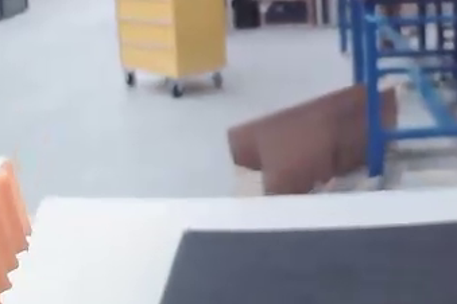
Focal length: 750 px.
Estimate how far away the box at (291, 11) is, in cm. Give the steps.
Actual span ≈ 52.4 cm
Endpoints: (260, 13), (313, 11)
Span in the image = √((313 - 260)² + (13 - 11)²) = 53 px
Depth = focal length · actual span / span in the image = 750 · 52.4 / 53 = 741.5 cm
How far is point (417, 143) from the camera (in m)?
3.688
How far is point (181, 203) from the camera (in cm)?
113.7
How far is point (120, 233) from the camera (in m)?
1.024
